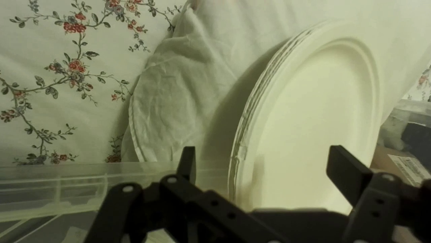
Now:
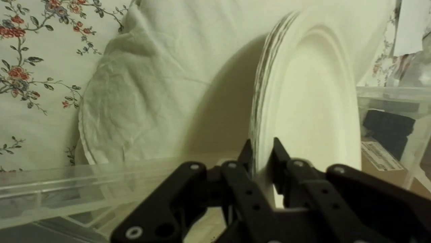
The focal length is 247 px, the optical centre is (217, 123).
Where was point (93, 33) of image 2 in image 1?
[145, 31]
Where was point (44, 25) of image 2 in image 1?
[103, 22]
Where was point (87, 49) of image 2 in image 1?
[138, 46]
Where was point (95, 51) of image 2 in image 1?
[145, 48]
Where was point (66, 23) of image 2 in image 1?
[122, 20]
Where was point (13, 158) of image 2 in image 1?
[65, 143]
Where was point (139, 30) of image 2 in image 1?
[196, 36]
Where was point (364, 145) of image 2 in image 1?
[401, 160]
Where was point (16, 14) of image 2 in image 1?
[80, 11]
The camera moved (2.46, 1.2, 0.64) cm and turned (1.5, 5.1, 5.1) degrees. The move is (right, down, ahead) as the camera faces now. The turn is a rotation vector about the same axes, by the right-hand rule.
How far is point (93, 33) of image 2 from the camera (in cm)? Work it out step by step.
Same point in image 1: (145, 31)
Lens distortion: small
Without the rotation = (145, 31) rotated by (-1.5, -5.1, -5.1) degrees = (113, 43)
Disparity in x = 113 - 93 = 20 px
Pixels from centre = 113 - 217 = -104 px
Depth = (focal length * move right - pixels from centre * move ahead) / disparity = (247 * 2.46 - (-104) * 0.64) / 20 = (607.62 - (-66.56)) / 20 = 674.18 / 20 = 33.7 cm
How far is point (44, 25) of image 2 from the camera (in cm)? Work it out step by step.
Same point in image 1: (103, 22)
Lens distortion: small
Without the rotation = (103, 22) rotated by (-1.5, -5.1, -5.1) degrees = (68, 37)
Disparity in x = 68 - 44 = 24 px
Pixels from centre = 68 - 217 = -149 px
Depth = (focal length * move right - pixels from centre * move ahead) / disparity = (247 * 2.46 - (-149) * 0.64) / 24 = (607.62 - (-95.36)) / 24 = 702.98 / 24 = 29.3 cm
